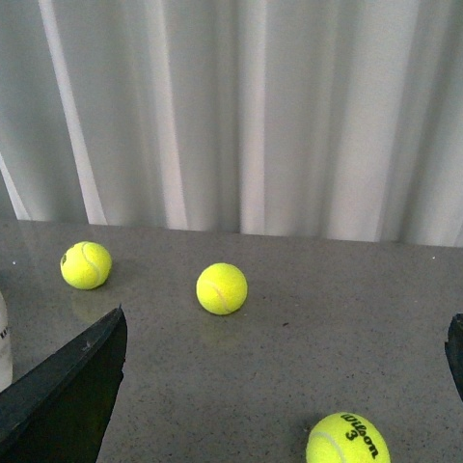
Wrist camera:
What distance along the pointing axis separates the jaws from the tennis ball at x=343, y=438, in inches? 4.4
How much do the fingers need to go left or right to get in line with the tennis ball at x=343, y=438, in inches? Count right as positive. +2.7
